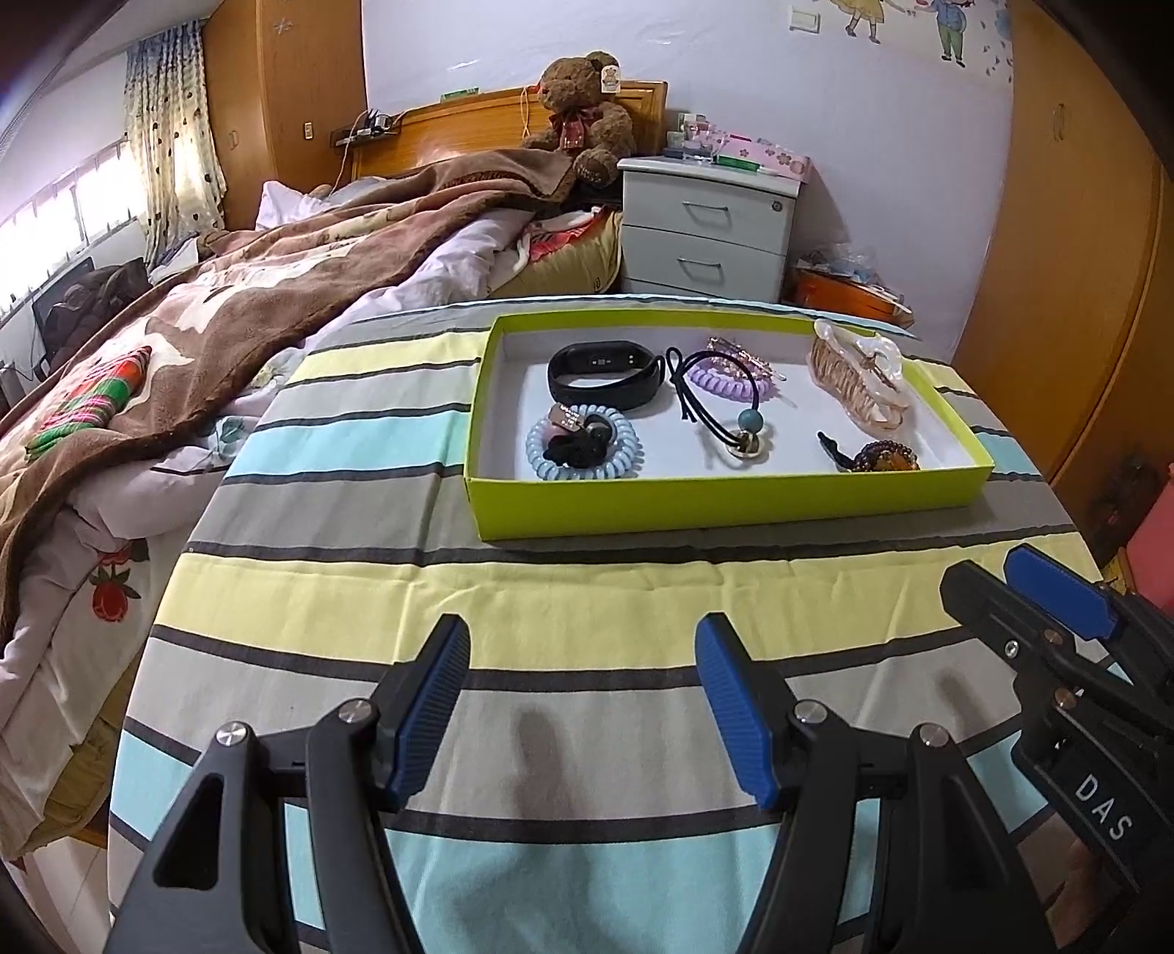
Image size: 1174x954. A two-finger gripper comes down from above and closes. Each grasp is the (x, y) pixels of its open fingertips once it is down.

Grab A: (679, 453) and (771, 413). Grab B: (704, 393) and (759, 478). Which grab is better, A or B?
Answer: A

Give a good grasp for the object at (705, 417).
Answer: [[650, 409], [770, 428]]

